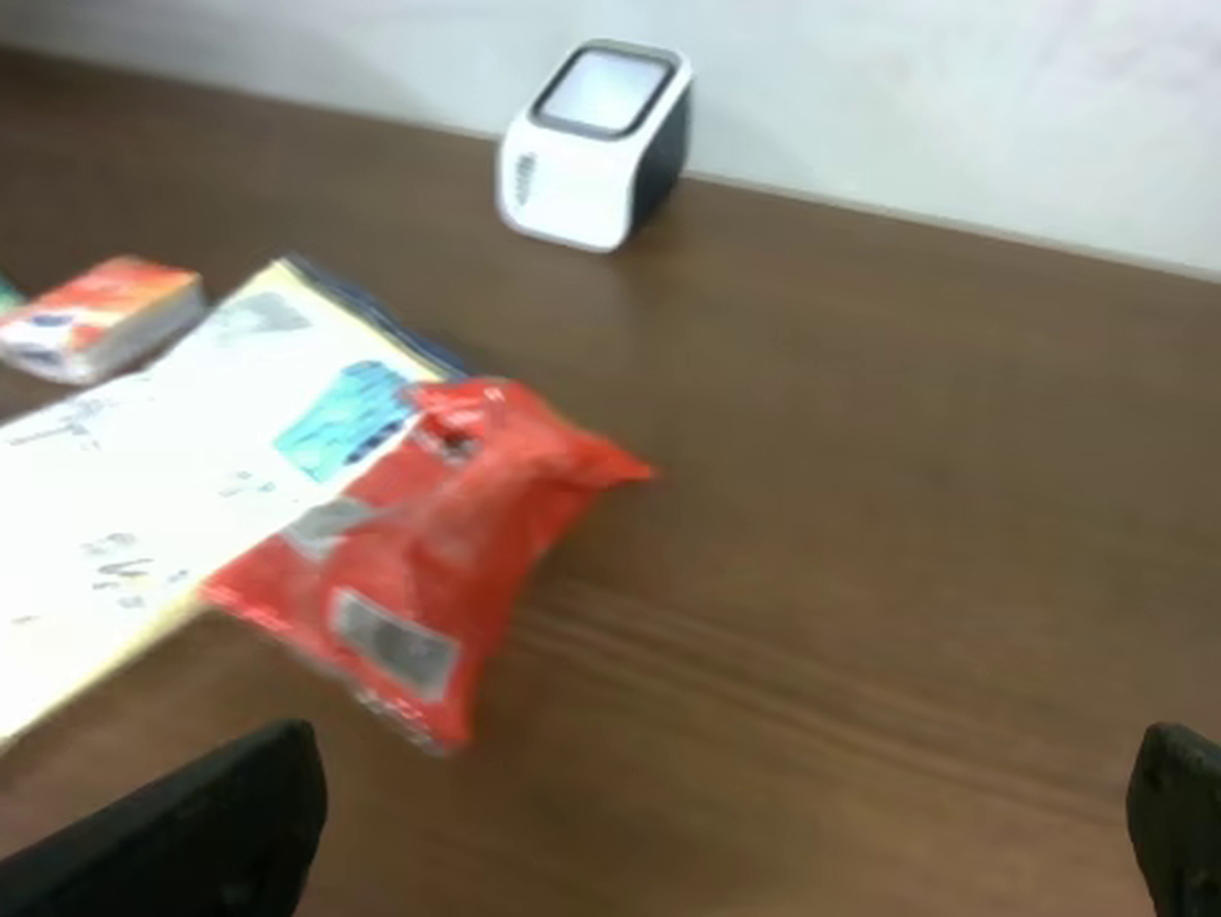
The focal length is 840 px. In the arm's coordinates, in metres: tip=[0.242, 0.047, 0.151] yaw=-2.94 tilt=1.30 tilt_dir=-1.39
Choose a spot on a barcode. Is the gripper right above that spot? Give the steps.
Barcode: pixel (413, 655)
Spot straight below the gripper: below the picture
Gap right in the picture: about -0.088 m
Gap up in the picture: about 0.110 m
Picture right, in the arm's axes = (cos(yaw), sin(yaw)) = (cos(-2.94), sin(-2.94)) = (-0.980, -0.200)
Picture up, in the arm's axes = (-sin(yaw), cos(yaw)) = (0.200, -0.980)
Move = gap right * picture right + gap up * picture up = -0.088 * (-0.980, -0.200) + 0.110 * (0.200, -0.980) = (0.108, -0.090) m
Goal = tip + move = (0.242, 0.047) + (0.108, -0.090) = (0.350, -0.043) m
Distance to move = sqrt(0.108^2 + (-0.090)^2) = 0.141 m
Lined up (within 0.02 m)? 0.141 >= 0.02, so no
